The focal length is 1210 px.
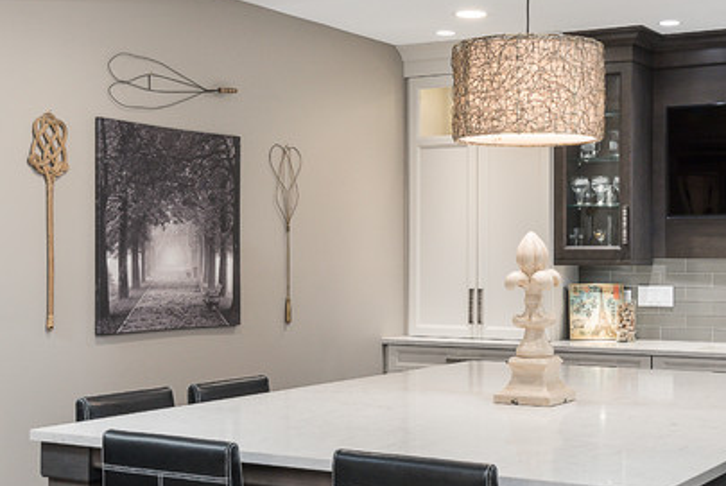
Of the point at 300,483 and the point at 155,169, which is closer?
the point at 300,483

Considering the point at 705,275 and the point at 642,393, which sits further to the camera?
the point at 705,275

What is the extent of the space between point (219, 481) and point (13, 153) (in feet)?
7.66

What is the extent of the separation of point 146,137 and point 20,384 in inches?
44.8

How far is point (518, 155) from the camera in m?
6.49

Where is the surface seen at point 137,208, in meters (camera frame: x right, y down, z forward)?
(-0.91, -0.13, 5.04)

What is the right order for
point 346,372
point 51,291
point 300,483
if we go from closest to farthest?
point 300,483 → point 51,291 → point 346,372

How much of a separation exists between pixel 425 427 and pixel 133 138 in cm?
235

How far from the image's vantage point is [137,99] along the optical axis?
508 centimetres

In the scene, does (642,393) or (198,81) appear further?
(198,81)

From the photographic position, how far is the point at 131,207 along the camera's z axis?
5.01 meters

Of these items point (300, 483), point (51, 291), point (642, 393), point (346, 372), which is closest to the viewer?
point (300, 483)

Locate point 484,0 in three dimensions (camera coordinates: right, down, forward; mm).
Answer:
(560, -1092, 5546)

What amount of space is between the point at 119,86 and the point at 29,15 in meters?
0.47

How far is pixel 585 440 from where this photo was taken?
2.90 m

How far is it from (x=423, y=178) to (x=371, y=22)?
3.41 feet

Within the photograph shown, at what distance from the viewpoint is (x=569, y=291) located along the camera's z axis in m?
6.53

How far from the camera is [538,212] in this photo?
21.1ft

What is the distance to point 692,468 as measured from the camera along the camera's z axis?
2447 mm

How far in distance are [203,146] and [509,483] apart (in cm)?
323

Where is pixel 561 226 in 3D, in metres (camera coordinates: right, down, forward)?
(1.06, -0.09, 6.39)

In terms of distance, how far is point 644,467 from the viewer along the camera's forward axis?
2.48 m

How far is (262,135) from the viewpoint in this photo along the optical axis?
5.73 m
